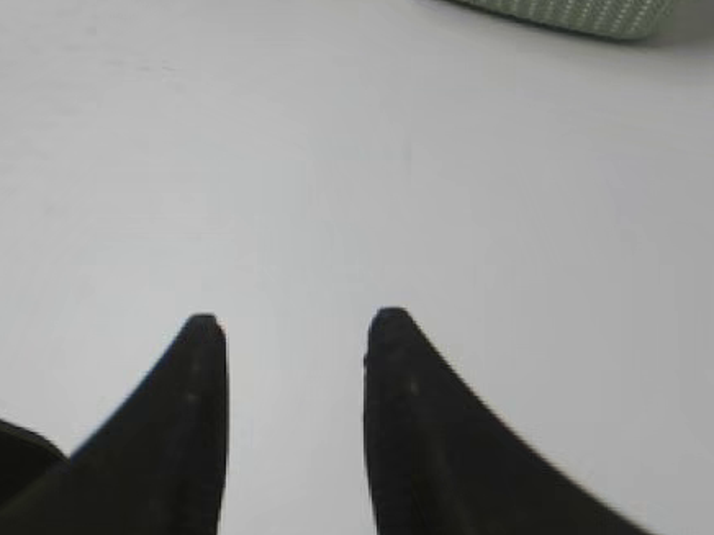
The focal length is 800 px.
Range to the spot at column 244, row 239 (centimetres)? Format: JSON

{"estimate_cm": 40.8}

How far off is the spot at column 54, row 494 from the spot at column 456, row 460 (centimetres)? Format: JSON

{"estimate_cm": 3.8}

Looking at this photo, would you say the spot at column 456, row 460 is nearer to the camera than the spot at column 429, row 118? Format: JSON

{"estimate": true}

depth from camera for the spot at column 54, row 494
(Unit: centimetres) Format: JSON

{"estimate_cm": 7.4}

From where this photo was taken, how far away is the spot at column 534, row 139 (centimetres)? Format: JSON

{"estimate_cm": 45.9}

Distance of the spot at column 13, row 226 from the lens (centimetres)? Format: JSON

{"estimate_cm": 40.4}

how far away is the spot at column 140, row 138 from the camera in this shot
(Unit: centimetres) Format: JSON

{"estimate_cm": 44.1}

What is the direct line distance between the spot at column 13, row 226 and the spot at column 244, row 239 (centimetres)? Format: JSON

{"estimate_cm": 11.9}

